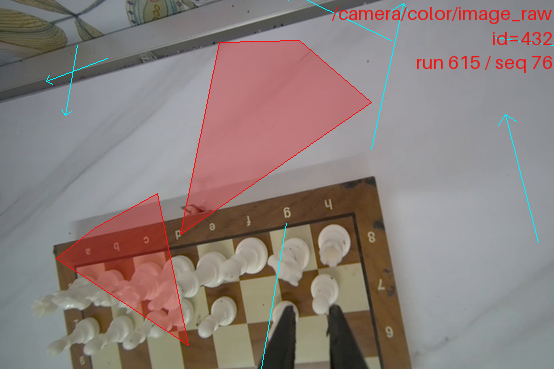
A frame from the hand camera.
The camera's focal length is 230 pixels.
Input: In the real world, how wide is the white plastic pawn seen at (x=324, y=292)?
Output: 1.5 cm wide.
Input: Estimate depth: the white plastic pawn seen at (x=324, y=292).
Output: The depth is 12.7 cm.
